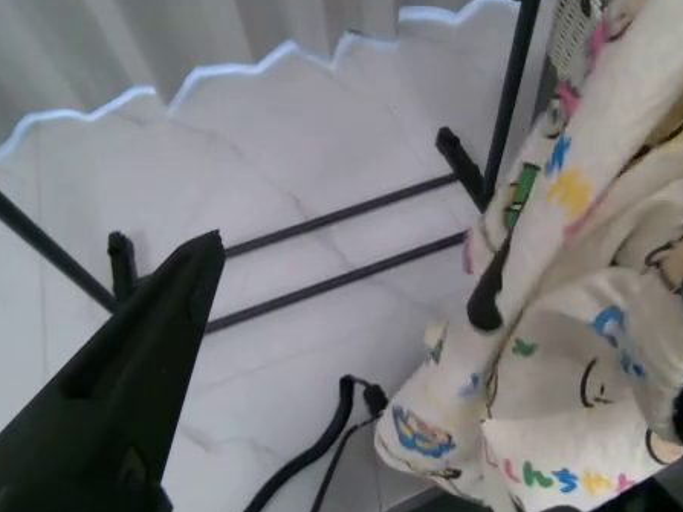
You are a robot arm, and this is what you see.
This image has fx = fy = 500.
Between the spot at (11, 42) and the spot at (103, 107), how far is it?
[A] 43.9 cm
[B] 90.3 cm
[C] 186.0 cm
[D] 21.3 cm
D

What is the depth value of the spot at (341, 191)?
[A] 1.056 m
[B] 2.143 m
A

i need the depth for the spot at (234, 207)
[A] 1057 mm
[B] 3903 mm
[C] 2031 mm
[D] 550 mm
A

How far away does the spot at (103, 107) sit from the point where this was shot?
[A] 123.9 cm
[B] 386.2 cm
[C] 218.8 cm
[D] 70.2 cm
A

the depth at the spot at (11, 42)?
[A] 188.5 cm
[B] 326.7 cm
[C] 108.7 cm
C

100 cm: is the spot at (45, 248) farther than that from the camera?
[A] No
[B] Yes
A

